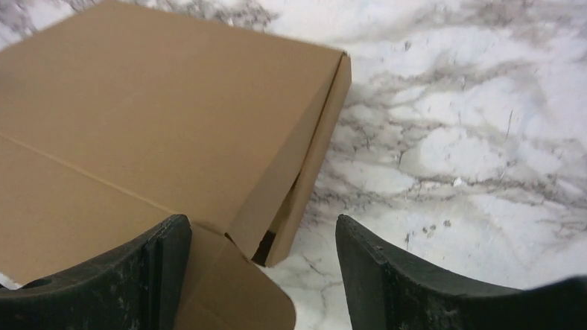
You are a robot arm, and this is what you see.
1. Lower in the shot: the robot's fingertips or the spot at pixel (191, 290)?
the spot at pixel (191, 290)
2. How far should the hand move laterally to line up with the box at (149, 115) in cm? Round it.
left: 7
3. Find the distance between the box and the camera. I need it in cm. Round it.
21
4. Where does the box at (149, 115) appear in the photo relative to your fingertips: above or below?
above
